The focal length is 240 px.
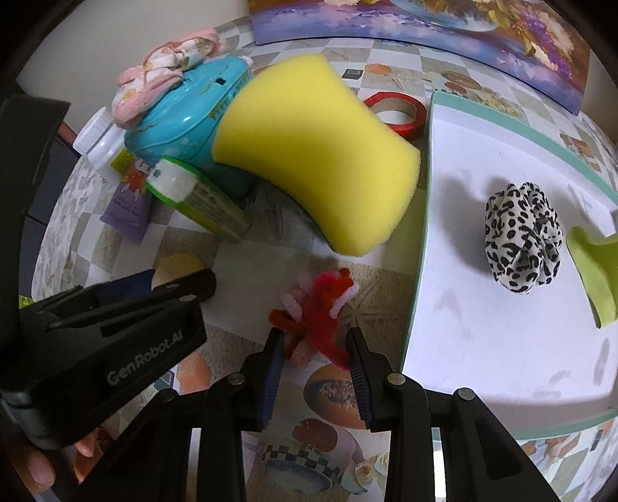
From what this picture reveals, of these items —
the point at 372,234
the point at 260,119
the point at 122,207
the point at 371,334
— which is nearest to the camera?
the point at 260,119

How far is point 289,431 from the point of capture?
11.8 cm

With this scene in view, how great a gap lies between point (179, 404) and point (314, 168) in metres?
0.102

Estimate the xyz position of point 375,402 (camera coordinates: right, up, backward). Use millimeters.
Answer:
(21, -43, -68)

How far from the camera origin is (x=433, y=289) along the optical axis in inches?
4.89

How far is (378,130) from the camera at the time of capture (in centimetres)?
9.7

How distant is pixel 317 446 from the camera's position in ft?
0.371

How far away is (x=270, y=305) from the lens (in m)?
0.141

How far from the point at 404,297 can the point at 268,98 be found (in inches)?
4.78

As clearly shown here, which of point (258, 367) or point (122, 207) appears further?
point (122, 207)

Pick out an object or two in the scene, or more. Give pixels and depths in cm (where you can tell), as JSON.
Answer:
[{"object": "teal plastic box", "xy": [182, 120], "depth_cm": 8.8}, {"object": "leopard-print scrunchie", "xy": [522, 239]}, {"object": "red tape roll", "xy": [398, 112], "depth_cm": 16.5}, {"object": "yellow sponge", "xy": [309, 155], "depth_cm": 8.7}, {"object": "white tray", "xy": [483, 348], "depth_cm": 10.9}]

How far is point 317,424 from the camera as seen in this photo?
117mm

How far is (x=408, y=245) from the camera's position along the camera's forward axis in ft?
0.443

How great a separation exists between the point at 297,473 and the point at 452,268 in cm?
16.0

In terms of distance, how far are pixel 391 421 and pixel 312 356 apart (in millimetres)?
69

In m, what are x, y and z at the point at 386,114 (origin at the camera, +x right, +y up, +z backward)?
(0.064, 0.137, -0.166)

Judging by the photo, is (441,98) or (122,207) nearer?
(441,98)

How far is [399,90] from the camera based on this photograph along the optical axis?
0.569 feet
